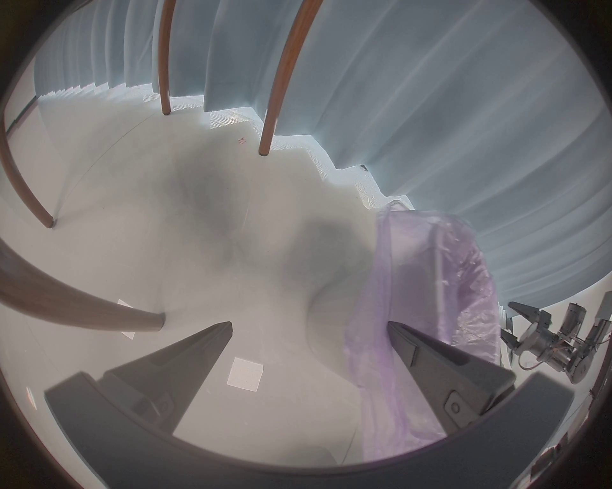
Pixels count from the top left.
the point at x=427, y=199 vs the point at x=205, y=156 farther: The point at x=427, y=199.
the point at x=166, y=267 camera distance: 21.8 centimeters.
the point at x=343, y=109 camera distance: 32.7 centimeters.
